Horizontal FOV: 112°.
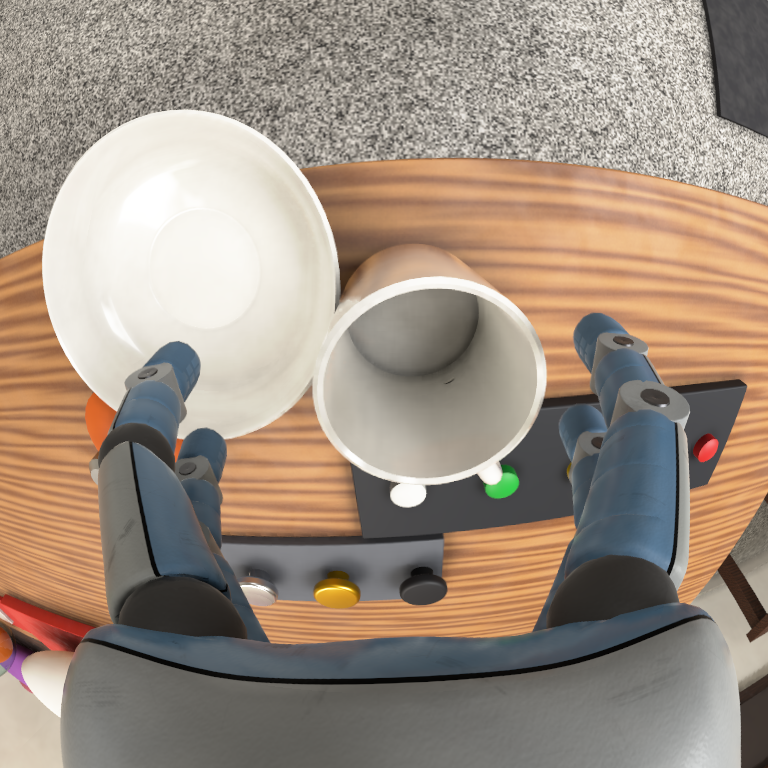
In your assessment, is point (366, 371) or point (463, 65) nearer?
point (366, 371)

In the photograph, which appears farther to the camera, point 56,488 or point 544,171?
point 56,488

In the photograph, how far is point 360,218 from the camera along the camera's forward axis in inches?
8.26

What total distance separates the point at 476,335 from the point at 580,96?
0.96 meters

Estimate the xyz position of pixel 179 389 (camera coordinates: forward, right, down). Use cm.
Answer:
(11.0, -6.3, 0.2)

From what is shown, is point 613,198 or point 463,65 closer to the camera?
point 613,198

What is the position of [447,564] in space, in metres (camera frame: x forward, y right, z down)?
(0.357, 0.063, 0.178)

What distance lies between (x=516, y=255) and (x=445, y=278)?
117mm

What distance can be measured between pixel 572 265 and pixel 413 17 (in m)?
0.90

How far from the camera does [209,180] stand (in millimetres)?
183

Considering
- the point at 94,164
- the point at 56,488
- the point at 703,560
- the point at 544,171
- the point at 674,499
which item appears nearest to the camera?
the point at 674,499

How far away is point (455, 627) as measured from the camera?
0.43 metres

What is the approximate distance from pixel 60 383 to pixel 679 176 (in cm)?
139.1

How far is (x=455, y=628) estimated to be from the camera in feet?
1.41

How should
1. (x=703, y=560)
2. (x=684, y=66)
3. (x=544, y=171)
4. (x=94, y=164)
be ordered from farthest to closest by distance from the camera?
(x=684, y=66) → (x=703, y=560) → (x=544, y=171) → (x=94, y=164)

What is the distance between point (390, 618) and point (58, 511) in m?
0.42

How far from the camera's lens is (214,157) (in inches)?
6.76

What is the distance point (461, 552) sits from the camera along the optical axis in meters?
0.35

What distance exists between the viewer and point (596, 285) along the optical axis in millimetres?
228

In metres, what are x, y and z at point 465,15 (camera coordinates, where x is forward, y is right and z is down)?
(0.638, 0.196, -0.886)

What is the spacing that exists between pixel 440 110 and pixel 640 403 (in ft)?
3.13

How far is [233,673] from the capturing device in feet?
0.09

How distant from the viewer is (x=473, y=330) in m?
0.24
